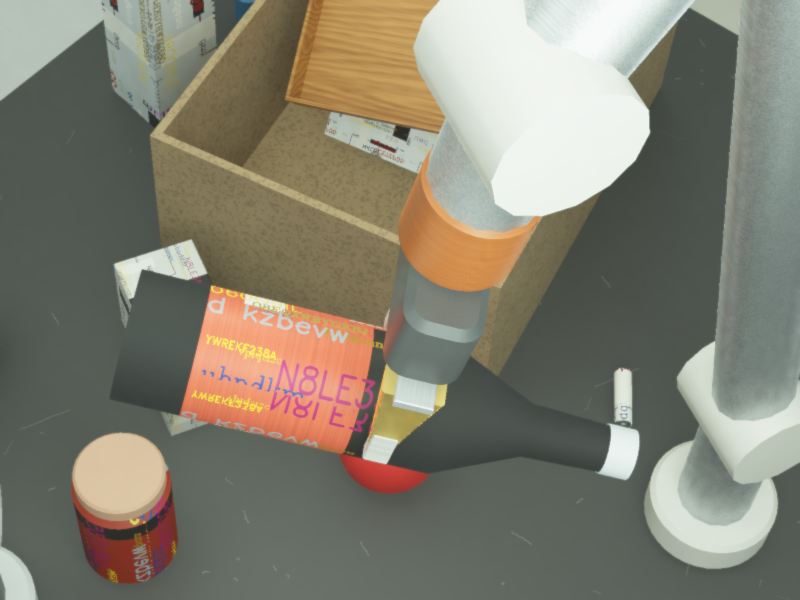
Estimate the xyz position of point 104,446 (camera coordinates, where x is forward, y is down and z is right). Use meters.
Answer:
(1.237, 0.105, -0.212)

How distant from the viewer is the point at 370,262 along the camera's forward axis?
52.02 inches

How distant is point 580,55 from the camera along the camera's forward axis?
28.41 inches

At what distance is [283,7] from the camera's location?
1465 millimetres

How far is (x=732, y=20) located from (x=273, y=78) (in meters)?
1.367

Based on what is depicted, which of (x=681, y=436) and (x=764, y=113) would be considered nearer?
(x=764, y=113)

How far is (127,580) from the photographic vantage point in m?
1.291

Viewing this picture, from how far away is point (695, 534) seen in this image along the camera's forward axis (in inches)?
51.62

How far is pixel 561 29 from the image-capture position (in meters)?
0.721

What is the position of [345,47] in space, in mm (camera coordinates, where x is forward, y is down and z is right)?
(1450, -213, -46)

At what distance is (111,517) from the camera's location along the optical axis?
3.983 ft

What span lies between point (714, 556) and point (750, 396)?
0.207 metres

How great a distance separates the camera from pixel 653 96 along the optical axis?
1.599 metres

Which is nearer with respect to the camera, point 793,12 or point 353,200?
point 793,12

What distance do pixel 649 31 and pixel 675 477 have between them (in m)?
0.671

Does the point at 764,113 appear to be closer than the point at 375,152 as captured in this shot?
Yes

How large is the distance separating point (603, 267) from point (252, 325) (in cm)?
60.3
